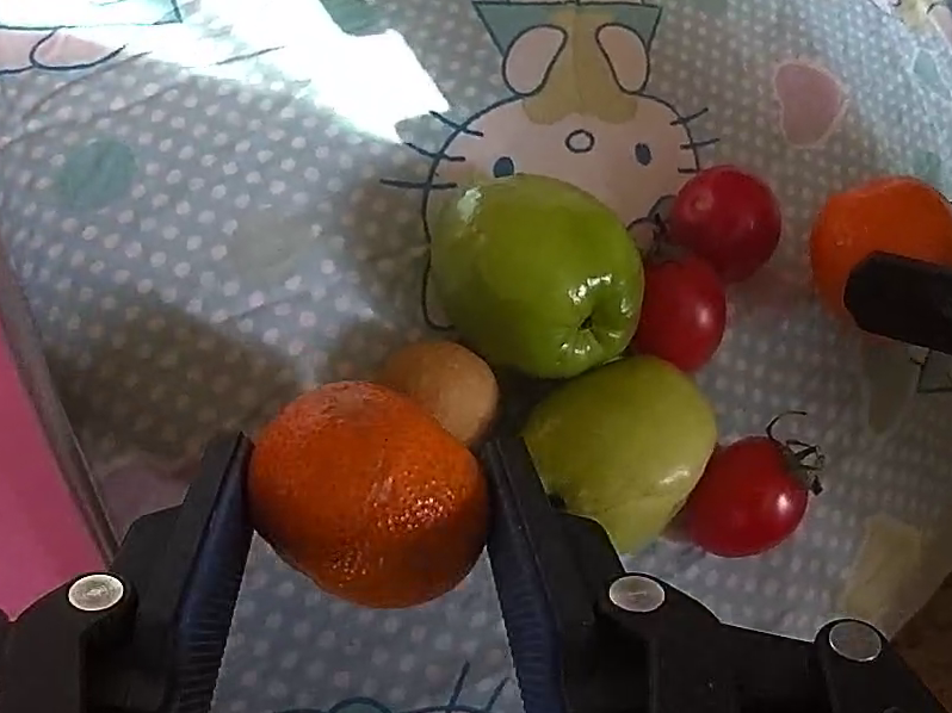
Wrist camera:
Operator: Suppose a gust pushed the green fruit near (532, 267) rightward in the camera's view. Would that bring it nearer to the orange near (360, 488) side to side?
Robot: no
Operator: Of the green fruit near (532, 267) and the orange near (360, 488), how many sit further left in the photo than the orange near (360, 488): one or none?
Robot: none
